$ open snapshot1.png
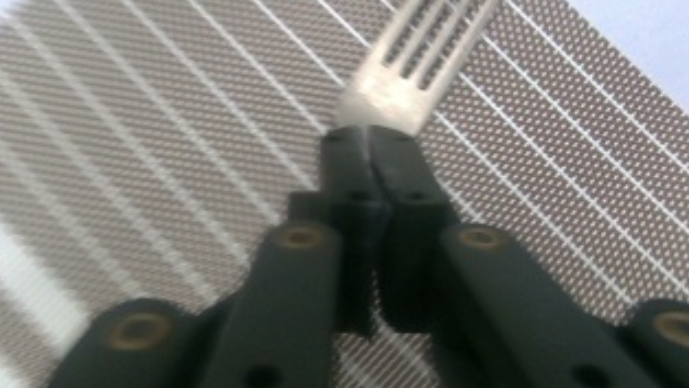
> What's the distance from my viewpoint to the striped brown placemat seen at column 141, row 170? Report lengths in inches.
4.8 inches.
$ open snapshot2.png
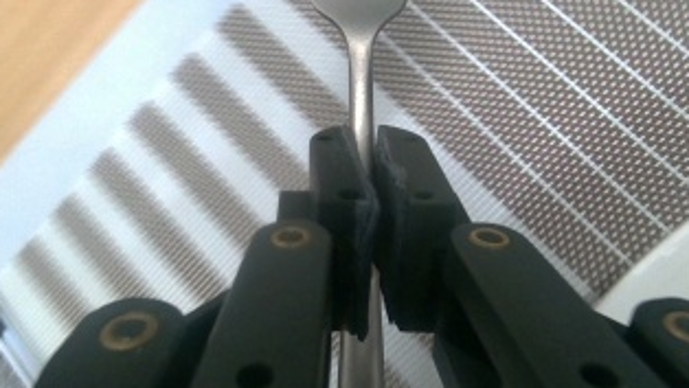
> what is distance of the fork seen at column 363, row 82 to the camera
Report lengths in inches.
4.9 inches.
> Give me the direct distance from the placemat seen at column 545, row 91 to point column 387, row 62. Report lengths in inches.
1.8 inches.
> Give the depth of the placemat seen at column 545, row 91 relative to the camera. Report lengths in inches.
5.4 inches.
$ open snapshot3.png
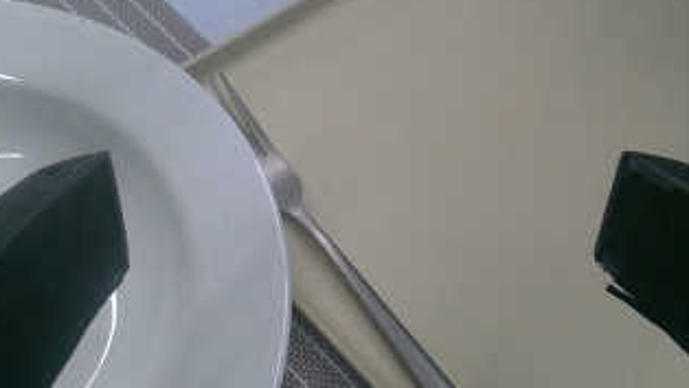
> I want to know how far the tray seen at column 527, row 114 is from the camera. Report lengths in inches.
10.0 inches.
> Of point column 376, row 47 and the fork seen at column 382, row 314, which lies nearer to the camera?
The fork seen at column 382, row 314.
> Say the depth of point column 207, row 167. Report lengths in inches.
6.6 inches.
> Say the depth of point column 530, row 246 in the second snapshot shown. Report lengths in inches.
3.1 inches.
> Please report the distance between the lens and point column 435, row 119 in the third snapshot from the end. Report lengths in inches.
5.1 inches.
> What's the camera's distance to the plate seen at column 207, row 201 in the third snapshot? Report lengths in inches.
6.5 inches.
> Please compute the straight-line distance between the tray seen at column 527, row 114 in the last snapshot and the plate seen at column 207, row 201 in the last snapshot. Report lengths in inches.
6.9 inches.
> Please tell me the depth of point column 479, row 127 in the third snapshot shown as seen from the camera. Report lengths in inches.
9.6 inches.
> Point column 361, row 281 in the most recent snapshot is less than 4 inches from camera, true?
No.
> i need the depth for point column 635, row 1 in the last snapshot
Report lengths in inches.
12.7 inches.
